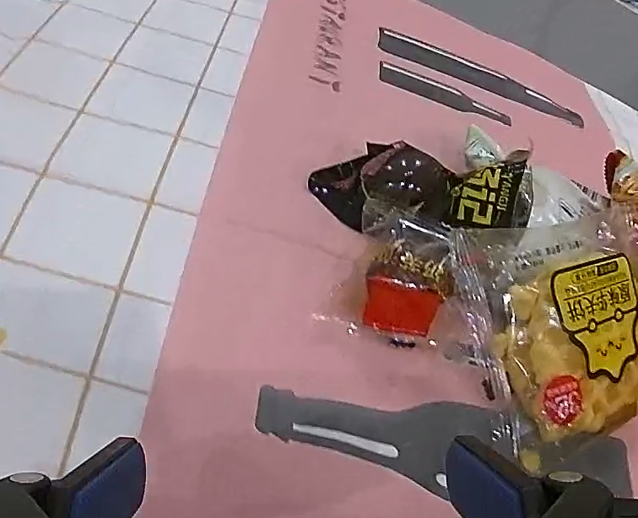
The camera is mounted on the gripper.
Between pixel <172, 455> and pixel <601, 156>, the more distant from the lens is pixel <601, 156>.
The vector from pixel <601, 156> to pixel <302, 127> has a length of 24.7 centimeters.
From the viewpoint of this photo, pixel <302, 127> is 32.4 centimeters away.
The segment joining pixel <172, 455> and pixel <362, 263> has a length of 11.6 centimeters.
Pixel <567, 409> lies at a distance from pixel <37, 225> of about 21.8 centimeters.
